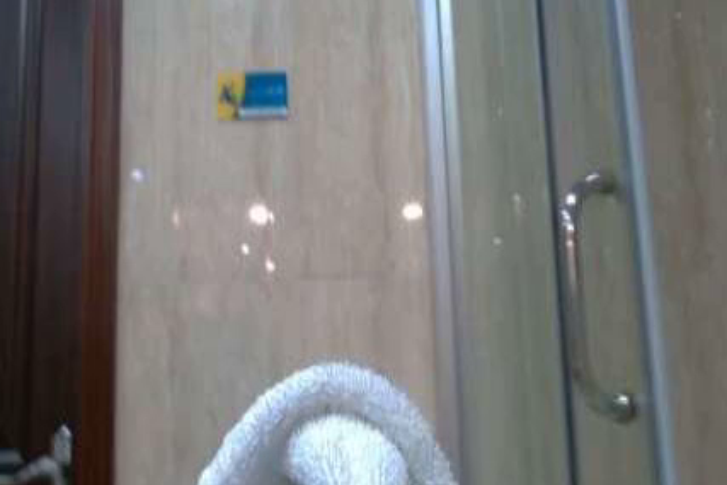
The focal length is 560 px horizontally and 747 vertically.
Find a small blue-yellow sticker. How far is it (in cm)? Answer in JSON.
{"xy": [249, 94], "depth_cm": 94.2}
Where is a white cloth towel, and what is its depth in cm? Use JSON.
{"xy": [336, 438], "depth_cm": 18.7}
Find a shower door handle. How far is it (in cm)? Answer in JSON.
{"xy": [617, 405], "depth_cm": 45.7}
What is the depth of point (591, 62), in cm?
51.3
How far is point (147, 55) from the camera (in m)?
0.943
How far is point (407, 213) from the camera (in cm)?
92.7
